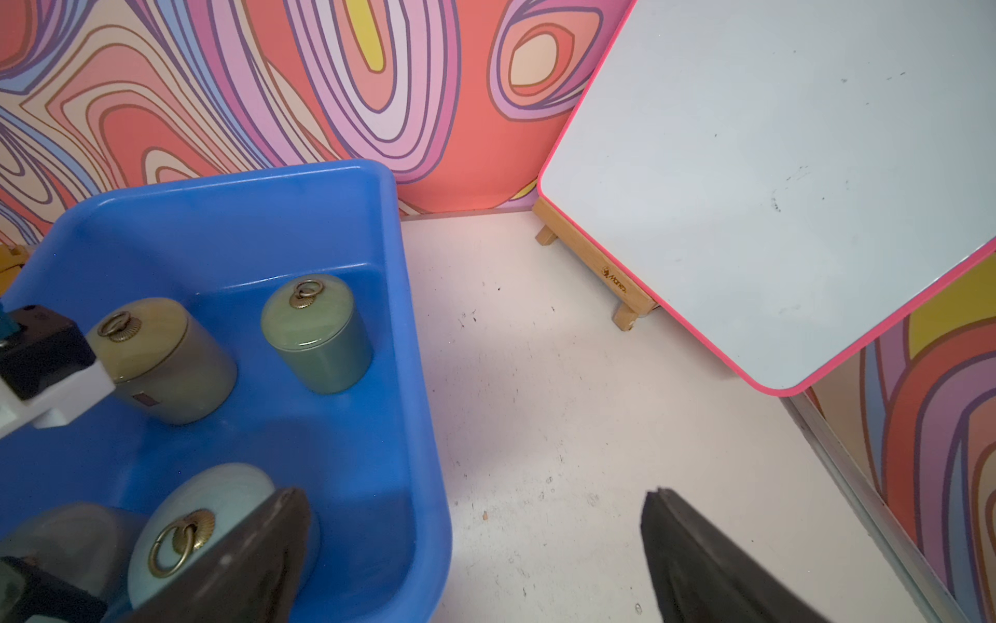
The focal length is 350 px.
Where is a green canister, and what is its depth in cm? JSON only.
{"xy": [313, 323], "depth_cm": 30.0}
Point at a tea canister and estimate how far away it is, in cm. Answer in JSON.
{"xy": [171, 370], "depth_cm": 29.8}
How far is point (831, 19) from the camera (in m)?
0.272
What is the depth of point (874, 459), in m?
0.364
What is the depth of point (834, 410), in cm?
39.5
